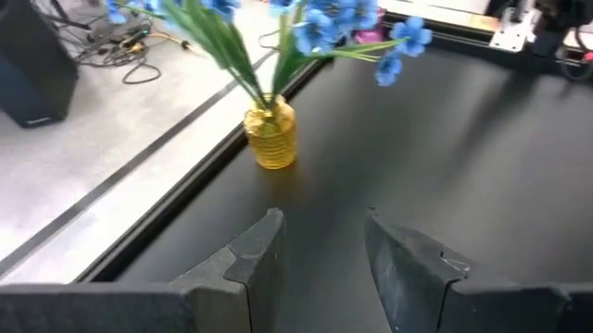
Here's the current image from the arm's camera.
| which farther the point at (x=146, y=80) vs the point at (x=396, y=182) | the point at (x=146, y=80) |
| camera depth of the yellow ribbed vase located at (x=270, y=137) | 40 cm |
| the point at (x=32, y=202) z-depth | 152 cm |
